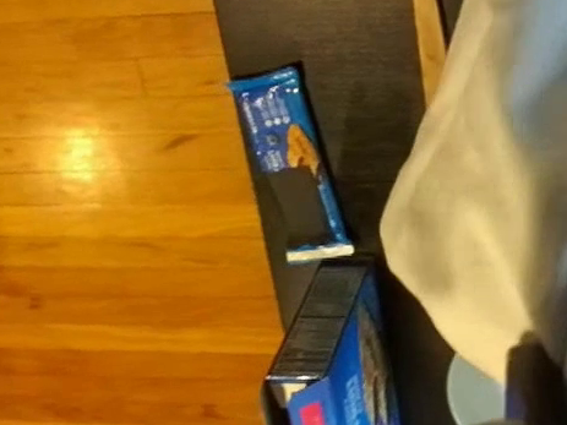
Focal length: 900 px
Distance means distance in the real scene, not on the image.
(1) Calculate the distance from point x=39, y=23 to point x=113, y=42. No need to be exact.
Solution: 0.1 meters
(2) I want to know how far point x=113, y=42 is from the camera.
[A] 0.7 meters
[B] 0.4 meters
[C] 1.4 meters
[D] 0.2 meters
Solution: C
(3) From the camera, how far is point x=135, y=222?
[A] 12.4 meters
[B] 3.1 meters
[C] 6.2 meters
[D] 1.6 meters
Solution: D
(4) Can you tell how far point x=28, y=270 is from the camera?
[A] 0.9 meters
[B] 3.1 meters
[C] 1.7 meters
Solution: C
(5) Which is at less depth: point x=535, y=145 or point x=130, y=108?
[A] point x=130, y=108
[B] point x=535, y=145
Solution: B
